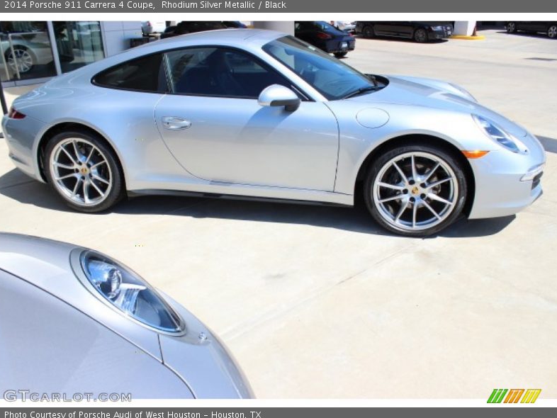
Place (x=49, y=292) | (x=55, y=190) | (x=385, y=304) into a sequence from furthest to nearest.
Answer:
(x=55, y=190) → (x=385, y=304) → (x=49, y=292)

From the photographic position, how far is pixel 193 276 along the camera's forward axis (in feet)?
11.5

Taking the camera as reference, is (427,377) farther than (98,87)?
No

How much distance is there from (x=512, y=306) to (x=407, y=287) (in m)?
0.62

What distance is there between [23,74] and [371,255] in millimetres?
9481

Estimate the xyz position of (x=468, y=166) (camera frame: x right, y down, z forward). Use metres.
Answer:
(1.36, -0.31, 3.72)

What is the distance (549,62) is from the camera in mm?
14386

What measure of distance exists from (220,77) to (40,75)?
8236 mm

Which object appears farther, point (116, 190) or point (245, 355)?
point (116, 190)

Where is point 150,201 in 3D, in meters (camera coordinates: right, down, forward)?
(-1.19, -0.07, 4.82)

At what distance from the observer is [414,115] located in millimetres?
3722

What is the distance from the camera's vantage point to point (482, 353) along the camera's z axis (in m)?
2.69

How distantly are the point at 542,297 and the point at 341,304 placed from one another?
1.22 meters

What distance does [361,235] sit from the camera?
3988 mm

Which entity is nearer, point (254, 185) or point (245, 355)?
point (245, 355)

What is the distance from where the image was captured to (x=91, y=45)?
457 inches

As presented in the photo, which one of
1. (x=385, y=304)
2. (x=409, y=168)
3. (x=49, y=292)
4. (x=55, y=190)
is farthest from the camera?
(x=55, y=190)

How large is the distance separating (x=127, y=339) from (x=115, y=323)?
0.07 meters

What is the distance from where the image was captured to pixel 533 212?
431cm

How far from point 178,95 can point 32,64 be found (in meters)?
7.99

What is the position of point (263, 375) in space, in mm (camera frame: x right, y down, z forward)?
(-77, 839, 2596)

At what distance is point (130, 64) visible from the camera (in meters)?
4.35

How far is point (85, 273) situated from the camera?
6.09 feet
